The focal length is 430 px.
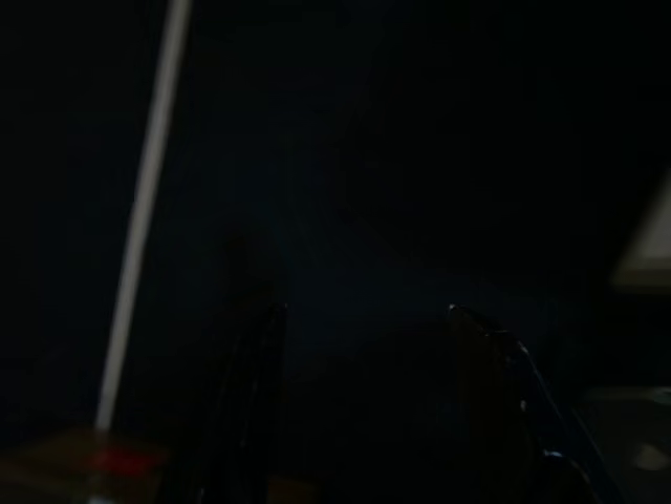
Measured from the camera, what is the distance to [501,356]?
0.082m

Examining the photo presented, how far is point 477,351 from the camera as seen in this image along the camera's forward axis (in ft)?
0.303

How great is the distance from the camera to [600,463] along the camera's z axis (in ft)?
0.197

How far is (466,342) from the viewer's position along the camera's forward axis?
100 mm

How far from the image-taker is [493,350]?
85 mm

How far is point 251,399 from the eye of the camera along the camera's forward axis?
75mm

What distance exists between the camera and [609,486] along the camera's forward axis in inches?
2.33

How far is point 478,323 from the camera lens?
94 mm

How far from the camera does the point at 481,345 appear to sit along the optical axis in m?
0.090
